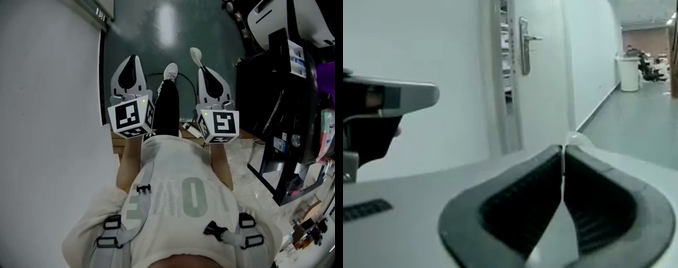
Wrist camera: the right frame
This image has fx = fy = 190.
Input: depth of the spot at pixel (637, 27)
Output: 284cm
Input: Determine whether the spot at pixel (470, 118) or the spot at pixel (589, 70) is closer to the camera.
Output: the spot at pixel (470, 118)
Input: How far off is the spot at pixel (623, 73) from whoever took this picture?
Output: 340cm
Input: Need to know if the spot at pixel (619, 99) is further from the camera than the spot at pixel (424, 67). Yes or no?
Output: yes
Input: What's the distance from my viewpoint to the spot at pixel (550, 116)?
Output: 144cm
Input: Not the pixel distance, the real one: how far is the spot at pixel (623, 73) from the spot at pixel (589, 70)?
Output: 176cm
